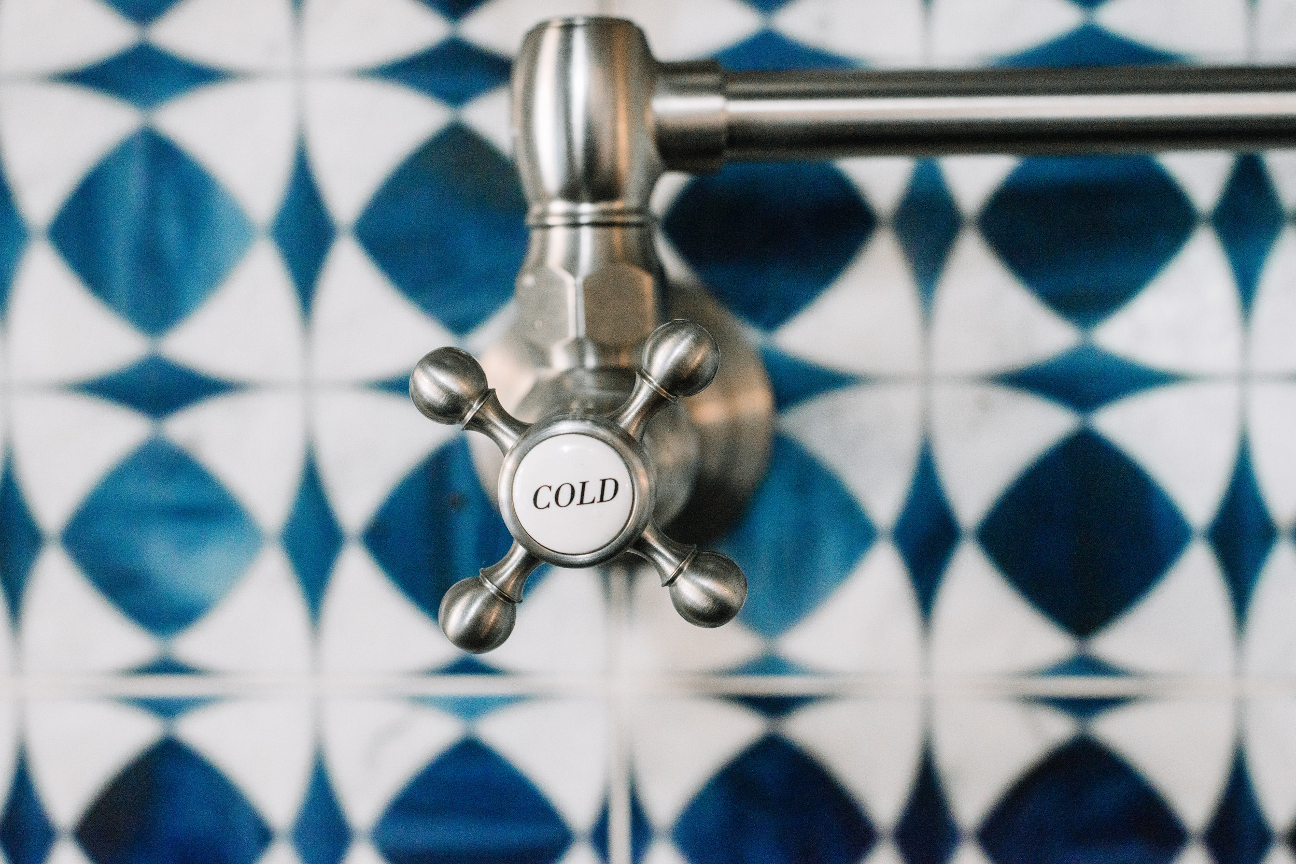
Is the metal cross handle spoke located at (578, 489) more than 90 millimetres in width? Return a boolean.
false

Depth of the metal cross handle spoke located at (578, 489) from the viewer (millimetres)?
roughly 189 millimetres

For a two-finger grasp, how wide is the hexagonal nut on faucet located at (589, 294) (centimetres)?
roughly 2.8 centimetres

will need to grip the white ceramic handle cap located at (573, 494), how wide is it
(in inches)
roughly 0.8 inches

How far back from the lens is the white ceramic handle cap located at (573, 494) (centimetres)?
roughly 18.9 centimetres

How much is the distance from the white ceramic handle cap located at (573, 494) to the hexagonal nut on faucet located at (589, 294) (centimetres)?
roughly 4.5 centimetres

